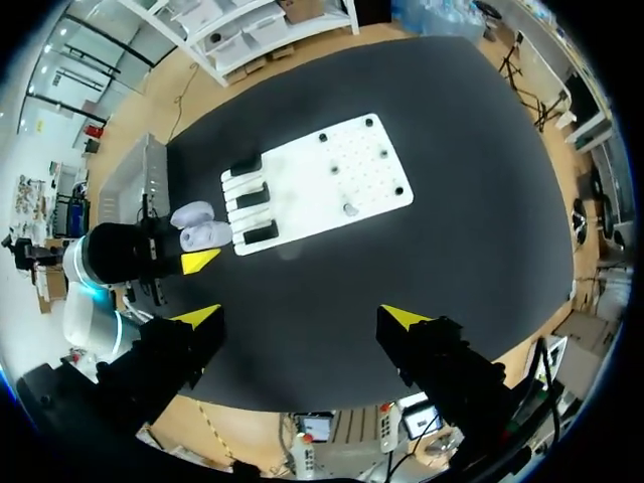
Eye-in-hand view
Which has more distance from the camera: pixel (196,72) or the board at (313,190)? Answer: pixel (196,72)
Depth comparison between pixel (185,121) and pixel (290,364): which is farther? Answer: pixel (185,121)
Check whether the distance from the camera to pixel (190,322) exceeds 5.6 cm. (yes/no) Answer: Yes.
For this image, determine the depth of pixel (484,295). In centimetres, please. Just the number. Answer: 24.4
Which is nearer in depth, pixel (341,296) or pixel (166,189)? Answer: pixel (341,296)
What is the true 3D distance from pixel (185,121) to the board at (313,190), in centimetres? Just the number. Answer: 183.2
